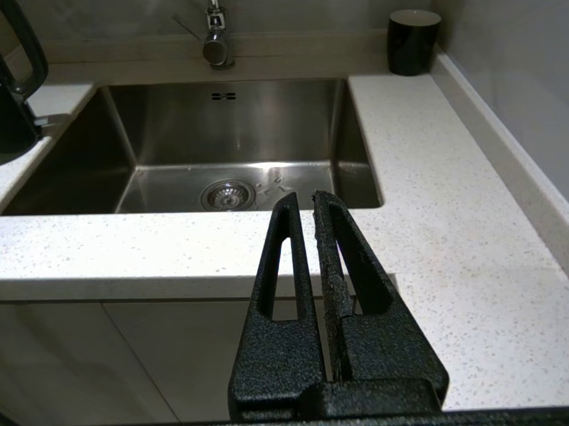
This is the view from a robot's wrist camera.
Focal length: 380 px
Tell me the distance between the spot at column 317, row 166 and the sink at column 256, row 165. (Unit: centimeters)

14.0

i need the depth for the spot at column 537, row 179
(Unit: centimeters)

44.0

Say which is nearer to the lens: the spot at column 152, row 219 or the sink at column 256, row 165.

spot at column 152, row 219

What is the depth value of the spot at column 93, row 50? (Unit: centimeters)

81.3

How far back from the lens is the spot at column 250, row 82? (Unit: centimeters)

76.3

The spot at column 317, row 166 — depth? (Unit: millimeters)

879

